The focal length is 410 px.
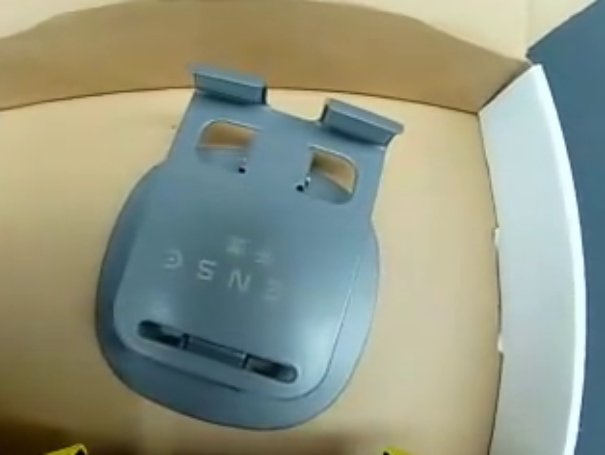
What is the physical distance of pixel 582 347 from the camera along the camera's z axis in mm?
88

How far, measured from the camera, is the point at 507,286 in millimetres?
125

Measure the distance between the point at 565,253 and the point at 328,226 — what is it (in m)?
0.069

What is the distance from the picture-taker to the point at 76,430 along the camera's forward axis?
9.8cm

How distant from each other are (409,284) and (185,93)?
0.094 m

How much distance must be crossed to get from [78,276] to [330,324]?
0.249 ft

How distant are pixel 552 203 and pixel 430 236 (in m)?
0.042

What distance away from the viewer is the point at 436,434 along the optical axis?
0.379 feet

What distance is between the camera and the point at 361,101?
139 millimetres

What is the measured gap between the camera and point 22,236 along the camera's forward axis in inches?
4.27

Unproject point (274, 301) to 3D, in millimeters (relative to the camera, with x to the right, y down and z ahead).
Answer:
(-7, 18, 99)

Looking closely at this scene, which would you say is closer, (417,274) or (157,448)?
(157,448)

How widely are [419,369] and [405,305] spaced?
0.067ft

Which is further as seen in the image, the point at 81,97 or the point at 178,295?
the point at 81,97

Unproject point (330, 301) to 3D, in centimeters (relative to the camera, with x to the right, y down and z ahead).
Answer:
(0.7, 1.9, 10.2)

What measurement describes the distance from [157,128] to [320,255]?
0.067 m

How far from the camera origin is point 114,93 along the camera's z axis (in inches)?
4.87

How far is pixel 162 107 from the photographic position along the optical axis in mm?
125

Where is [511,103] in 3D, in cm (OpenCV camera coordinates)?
(7.3, -4.6, 12.5)

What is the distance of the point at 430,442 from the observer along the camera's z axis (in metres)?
0.115
